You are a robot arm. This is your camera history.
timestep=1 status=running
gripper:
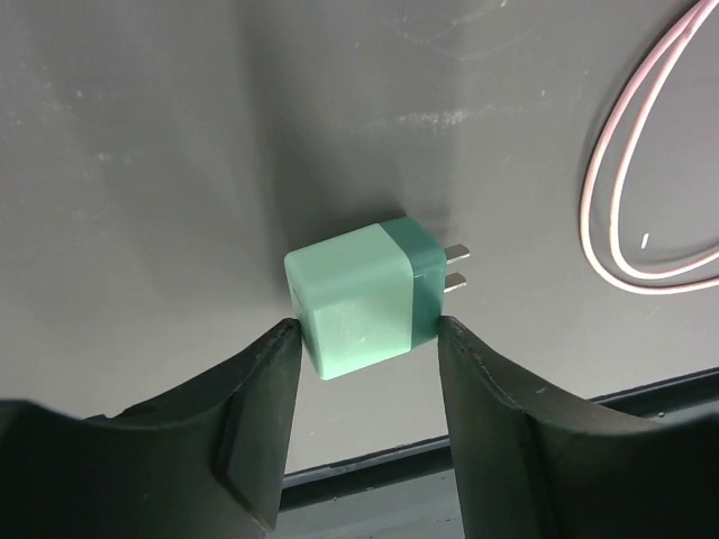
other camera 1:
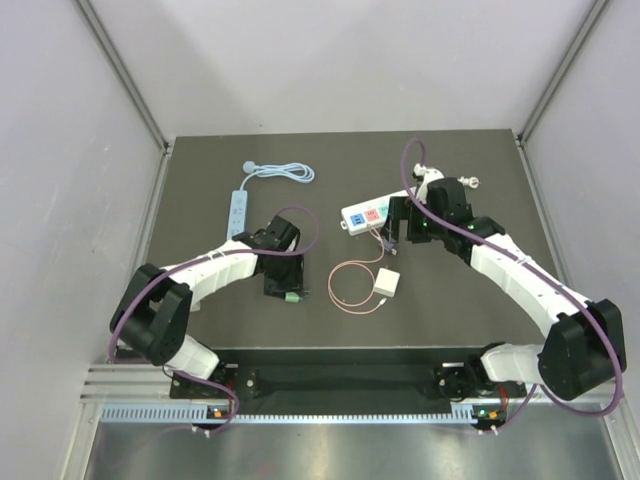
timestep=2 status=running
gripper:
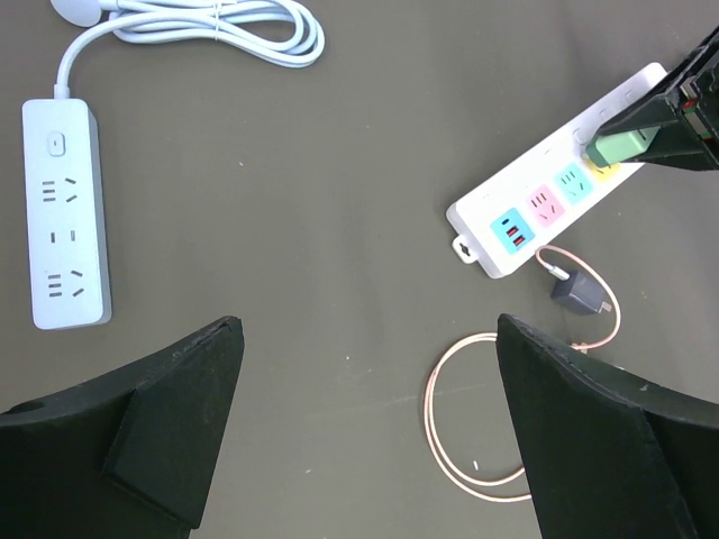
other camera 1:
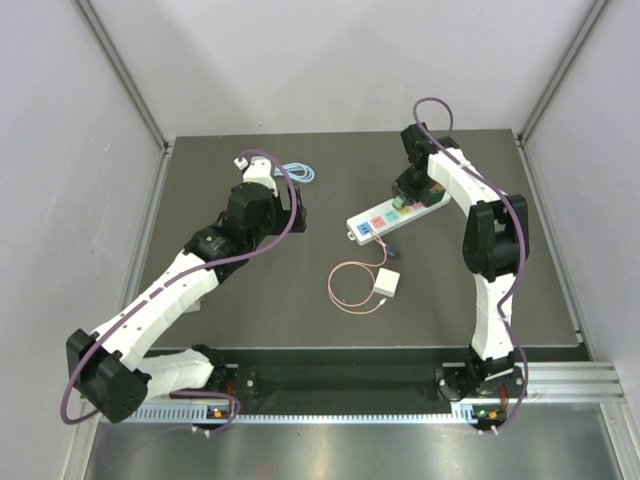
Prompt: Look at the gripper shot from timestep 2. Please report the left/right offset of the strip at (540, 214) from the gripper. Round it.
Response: 16 cm to the right

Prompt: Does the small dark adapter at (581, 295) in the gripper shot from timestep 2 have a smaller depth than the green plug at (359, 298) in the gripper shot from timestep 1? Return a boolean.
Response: false

